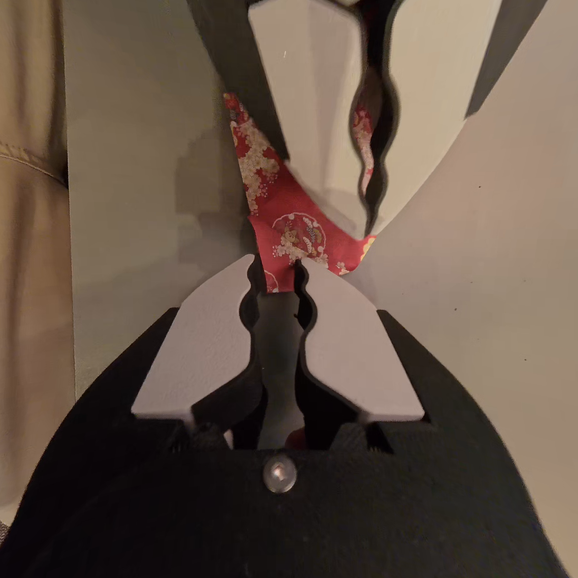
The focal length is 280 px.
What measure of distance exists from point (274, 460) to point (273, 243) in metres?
0.107

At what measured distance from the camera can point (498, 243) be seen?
0.158 meters

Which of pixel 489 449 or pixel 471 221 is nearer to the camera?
pixel 489 449

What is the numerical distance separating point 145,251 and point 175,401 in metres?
0.100

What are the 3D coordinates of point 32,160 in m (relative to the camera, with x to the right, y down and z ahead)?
(-0.160, -0.080, 0.164)

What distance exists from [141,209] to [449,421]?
6.02 inches

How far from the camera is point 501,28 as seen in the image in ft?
0.239

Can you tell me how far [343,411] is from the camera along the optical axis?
67 millimetres

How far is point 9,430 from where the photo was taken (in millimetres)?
155

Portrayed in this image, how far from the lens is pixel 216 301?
0.095 metres

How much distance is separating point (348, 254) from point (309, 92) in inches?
3.21

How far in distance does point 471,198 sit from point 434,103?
0.300ft

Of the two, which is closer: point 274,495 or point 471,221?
point 274,495

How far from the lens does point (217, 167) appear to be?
144mm

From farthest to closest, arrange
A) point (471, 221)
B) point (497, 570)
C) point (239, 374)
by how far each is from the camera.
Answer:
point (471, 221)
point (239, 374)
point (497, 570)

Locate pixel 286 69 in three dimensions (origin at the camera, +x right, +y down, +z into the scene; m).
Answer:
(-0.001, -0.062, 0.077)

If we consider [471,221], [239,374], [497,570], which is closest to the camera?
[497,570]

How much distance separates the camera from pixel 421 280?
0.153 m

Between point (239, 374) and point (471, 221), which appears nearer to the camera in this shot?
point (239, 374)

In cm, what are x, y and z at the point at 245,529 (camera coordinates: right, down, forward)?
(-0.7, 3.7, 4.3)

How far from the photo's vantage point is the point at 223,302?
0.311 feet

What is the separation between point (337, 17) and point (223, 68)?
3.2cm

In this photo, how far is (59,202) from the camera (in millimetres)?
179
